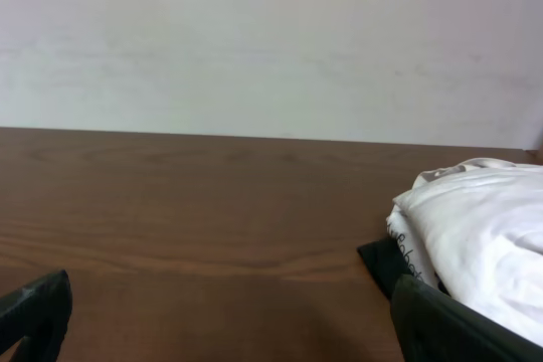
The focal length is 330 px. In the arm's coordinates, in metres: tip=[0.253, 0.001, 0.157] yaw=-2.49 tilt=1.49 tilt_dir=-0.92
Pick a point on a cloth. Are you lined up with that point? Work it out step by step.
Cloth: pixel (481, 212)
Spot straight below the gripper: below the picture
Gap right in the picture ~ 0.179 m
Gap up in the picture ~ 0.130 m
Picture right, in the arm's axes = (cos(yaw), sin(yaw)) = (cos(-2.49), sin(-2.49)) = (-0.795, -0.606)
Picture up, in the arm's axes = (-sin(yaw), cos(yaw)) = (0.606, -0.795)
Move = gap right * picture right + gap up * picture up = 0.179 * (-0.795, -0.606) + 0.130 * (0.606, -0.795) = (-0.064, -0.212) m
Target = tip + move = (0.253, 0.001) + (-0.064, -0.212) = (0.189, -0.211) m
Distance to move = sqrt((-0.064)**2 + (-0.212)**2) = 0.221 m
Lined up (within 0.02 m)? 0.221 >= 0.02, so no
